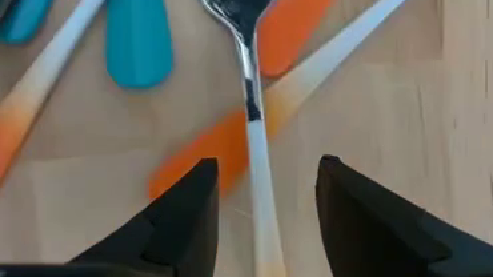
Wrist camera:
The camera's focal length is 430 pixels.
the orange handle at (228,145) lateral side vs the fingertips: left
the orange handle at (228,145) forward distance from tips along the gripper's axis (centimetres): 2.3
